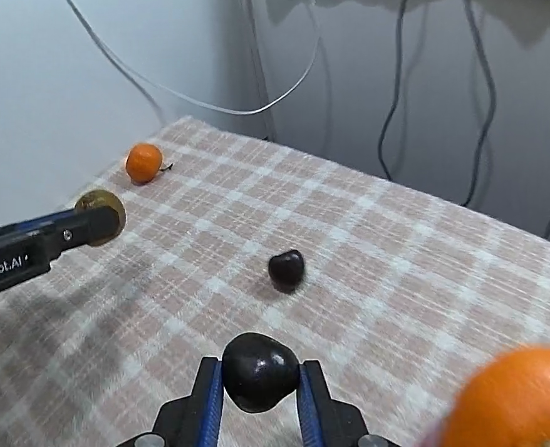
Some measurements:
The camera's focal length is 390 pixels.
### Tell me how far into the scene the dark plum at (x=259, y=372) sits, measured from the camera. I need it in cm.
~10.7 cm

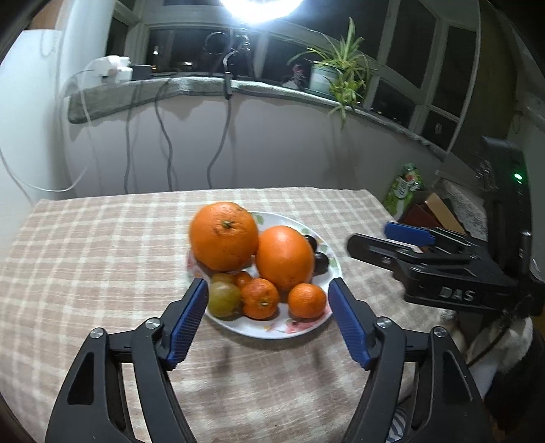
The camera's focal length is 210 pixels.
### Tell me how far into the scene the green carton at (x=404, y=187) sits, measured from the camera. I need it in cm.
~74.0 cm

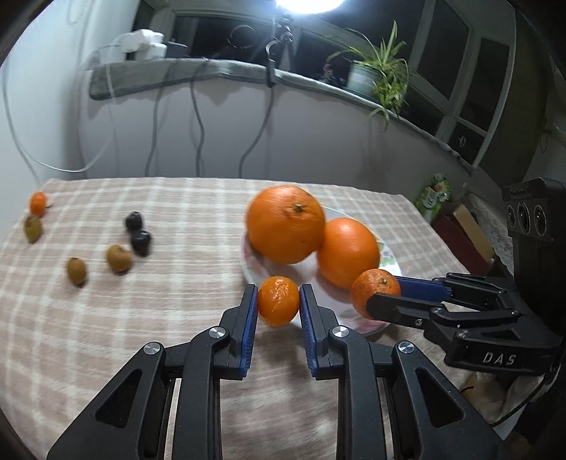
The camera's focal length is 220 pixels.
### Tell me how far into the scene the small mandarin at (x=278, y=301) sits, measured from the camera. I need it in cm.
~11.0 cm

